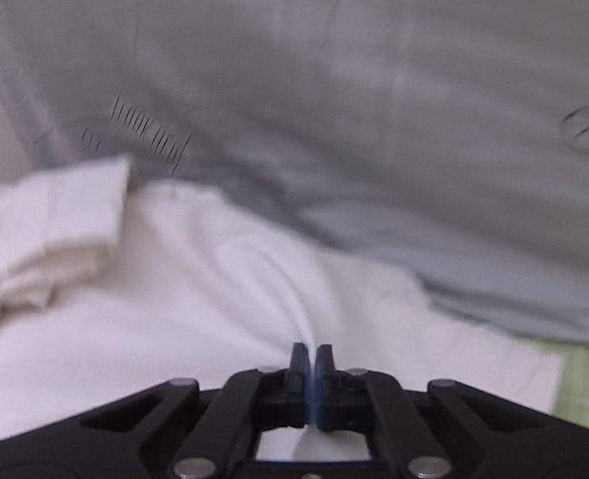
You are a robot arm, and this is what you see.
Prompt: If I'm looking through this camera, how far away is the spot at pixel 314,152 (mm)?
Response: Approximately 326 millimeters.

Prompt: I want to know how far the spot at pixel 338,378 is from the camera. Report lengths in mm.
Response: Approximately 103 millimeters.

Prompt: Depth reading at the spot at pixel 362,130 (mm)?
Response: Approximately 281 millimeters.

